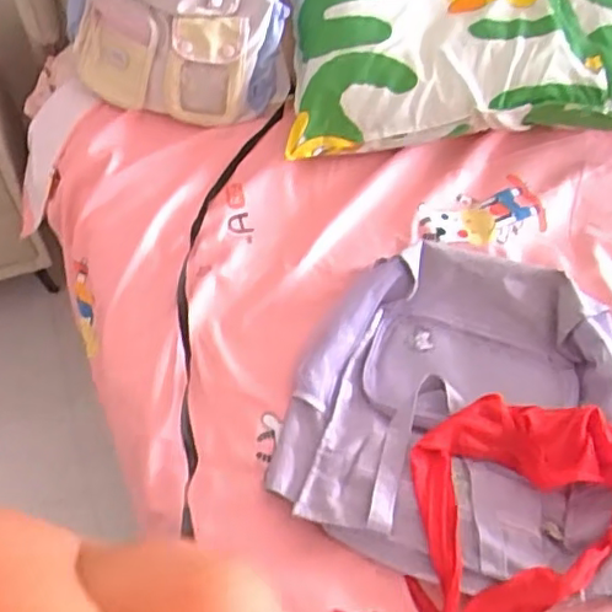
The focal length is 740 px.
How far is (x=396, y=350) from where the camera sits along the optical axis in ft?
2.826

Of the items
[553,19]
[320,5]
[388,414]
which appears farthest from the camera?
[320,5]

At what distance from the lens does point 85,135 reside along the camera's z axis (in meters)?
1.037

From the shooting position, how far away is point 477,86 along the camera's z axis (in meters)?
0.895

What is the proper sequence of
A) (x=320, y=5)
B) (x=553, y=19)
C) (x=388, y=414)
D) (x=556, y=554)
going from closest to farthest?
(x=556, y=554)
(x=388, y=414)
(x=553, y=19)
(x=320, y=5)

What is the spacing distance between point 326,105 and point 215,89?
153mm

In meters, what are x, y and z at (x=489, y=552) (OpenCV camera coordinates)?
(0.174, 0.232, 0.716)

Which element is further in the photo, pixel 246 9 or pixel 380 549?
pixel 246 9

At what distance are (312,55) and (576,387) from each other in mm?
530

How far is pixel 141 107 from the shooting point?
3.335 ft

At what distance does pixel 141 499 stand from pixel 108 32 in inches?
24.08

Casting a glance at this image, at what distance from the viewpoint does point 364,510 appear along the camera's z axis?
2.429 feet

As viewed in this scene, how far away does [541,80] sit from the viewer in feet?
2.857

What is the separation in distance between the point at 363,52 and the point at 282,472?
1.712 ft

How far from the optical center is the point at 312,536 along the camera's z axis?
2.459 feet

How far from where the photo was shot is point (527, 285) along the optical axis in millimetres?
834

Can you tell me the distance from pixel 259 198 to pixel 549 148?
374 mm

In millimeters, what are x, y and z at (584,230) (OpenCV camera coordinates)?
(338, -92, 897)

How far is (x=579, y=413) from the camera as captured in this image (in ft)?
2.448

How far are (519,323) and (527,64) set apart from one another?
0.314m

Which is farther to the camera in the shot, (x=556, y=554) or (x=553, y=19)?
(x=553, y=19)

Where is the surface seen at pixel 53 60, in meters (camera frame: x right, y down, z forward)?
(-0.374, -0.363, 1.079)

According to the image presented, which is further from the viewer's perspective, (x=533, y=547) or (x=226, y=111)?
(x=226, y=111)
